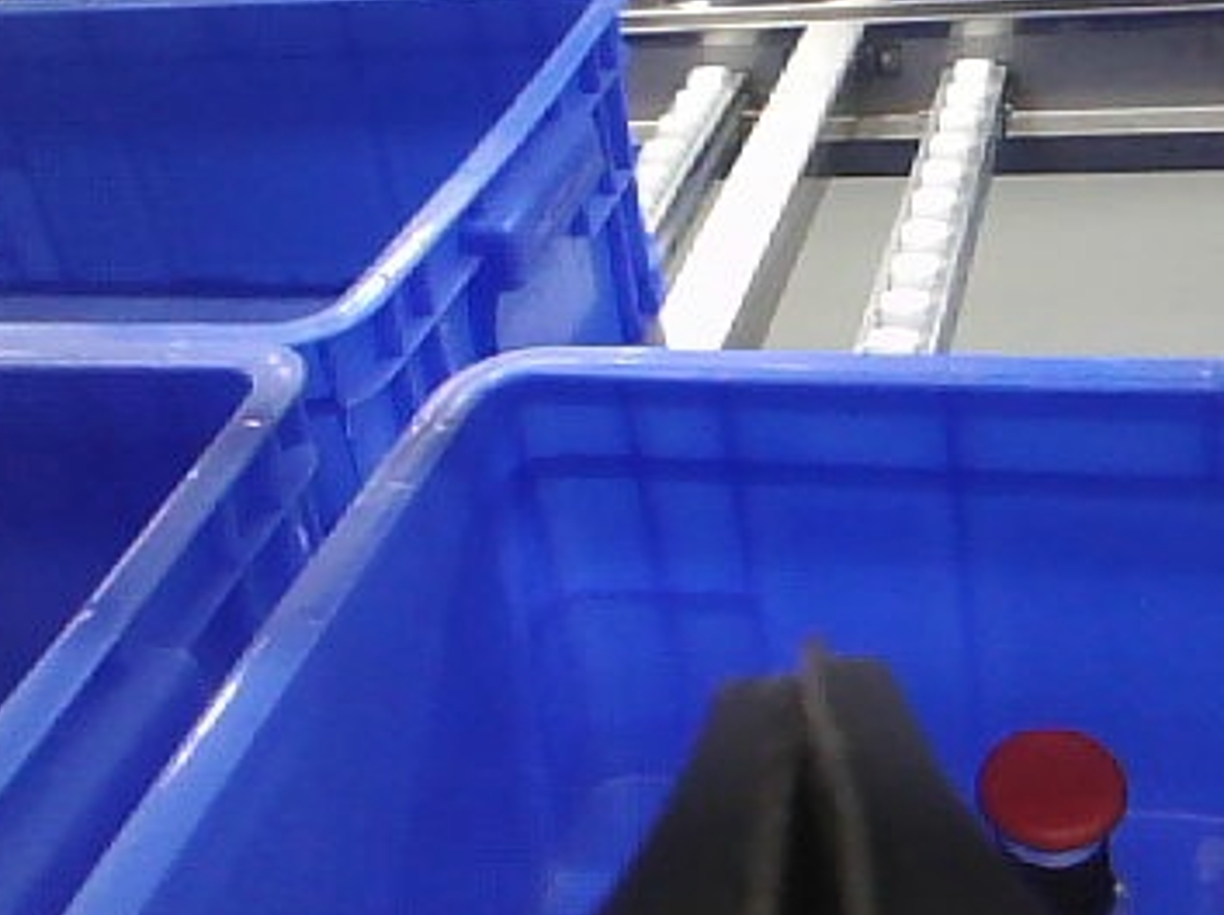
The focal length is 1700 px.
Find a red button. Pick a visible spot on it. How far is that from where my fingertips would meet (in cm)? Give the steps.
Where the fingertips would meet: pixel (813, 799), depth ≈ 11.7 cm
Red button: pixel (1052, 788), depth ≈ 44.5 cm
Forward = object depth − fingertip depth = 44.5 − 11.7 = 32.8 cm
Right of the fingertips ≈ 7.0 cm
Down from the fingertips ≈ 8.7 cm
Straight-line distance = √(forward² + right² + down²) = √(32.8² + 7.0² + 8.7²) = 34.6 cm
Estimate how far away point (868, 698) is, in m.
0.116
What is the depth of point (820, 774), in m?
0.097
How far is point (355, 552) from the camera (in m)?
0.426
